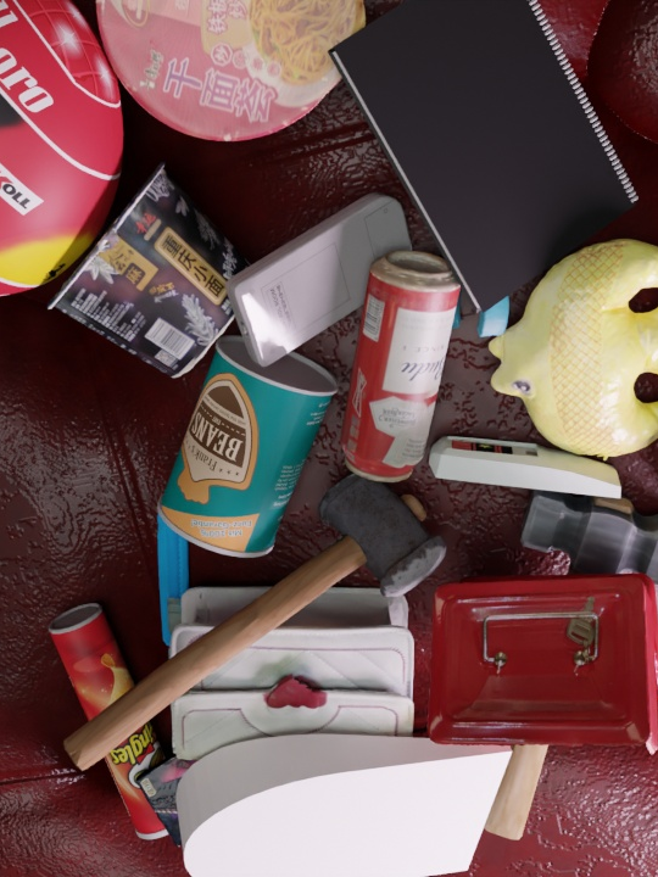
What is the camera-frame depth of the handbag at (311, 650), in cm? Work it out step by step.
Opposite edges: (169, 654), (414, 654)
Physical span across the view ≈ 20.3 cm
Apparent span = 414 - 169 = 245 px
Focal length ≈ 1120 px
Depth = focal length · physical span / apparent span = 1120 · 20.3 / 245 = 92.8 cm
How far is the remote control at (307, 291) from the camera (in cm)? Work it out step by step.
Opposite edges: (239, 327), (406, 222)
Physical span across the view ≈ 14.5 cm
Apparent span = √((406 - 239)² + (327 - 222)²) = 197 px
Depth = focal length · physical span / apparent span = 1120 · 14.5 / 197 = 82.4 cm
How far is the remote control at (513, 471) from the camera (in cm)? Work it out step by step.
Opposite edges: (428, 456), (619, 478)
Physical span across the view ≈ 14.9 cm
Apparent span = √((619 - 428)² + (478 - 456)²) = 192 px
Depth = focal length · physical span / apparent span = 1120 · 14.9 / 192 = 86.9 cm
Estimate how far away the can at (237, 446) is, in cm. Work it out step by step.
Opposite edges: (289, 354), (217, 553)
Physical span across the view ≈ 16.6 cm
Apparent span = √((289 - 217)² + (553 - 354)²) = 212 px
Depth = focal length · physical span / apparent span = 1120 · 16.6 / 212 = 87.7 cm
